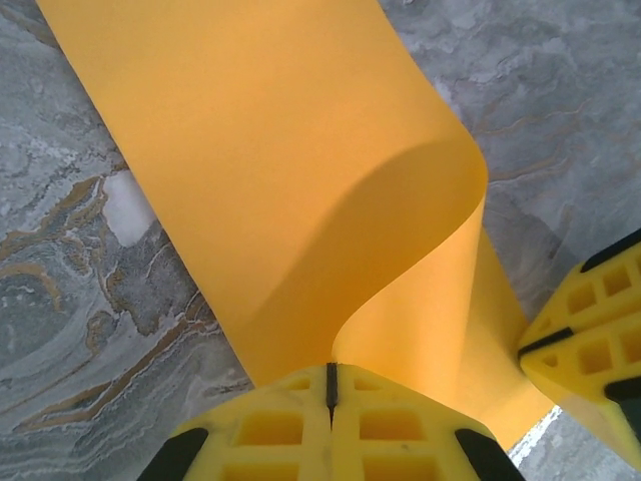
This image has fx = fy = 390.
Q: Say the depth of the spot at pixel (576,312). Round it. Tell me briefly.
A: About 13 centimetres from the camera.
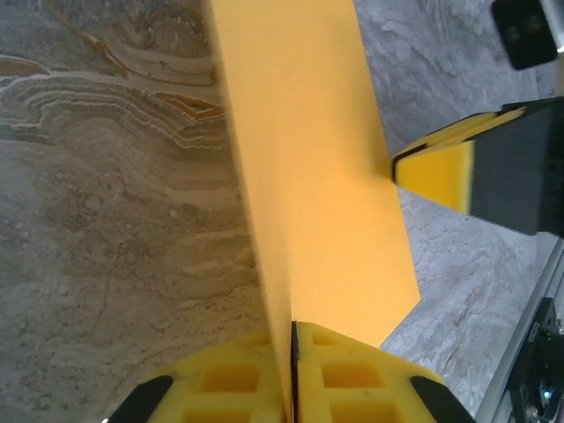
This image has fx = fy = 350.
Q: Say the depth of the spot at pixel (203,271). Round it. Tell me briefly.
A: About 12 centimetres from the camera.
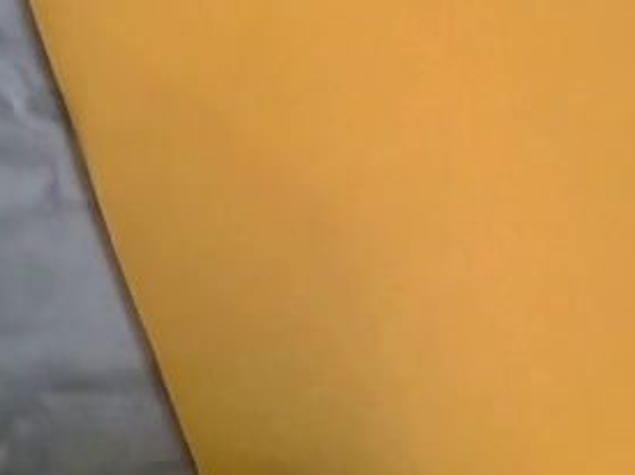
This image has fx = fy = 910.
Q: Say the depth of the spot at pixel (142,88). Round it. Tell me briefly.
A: About 9 centimetres from the camera.
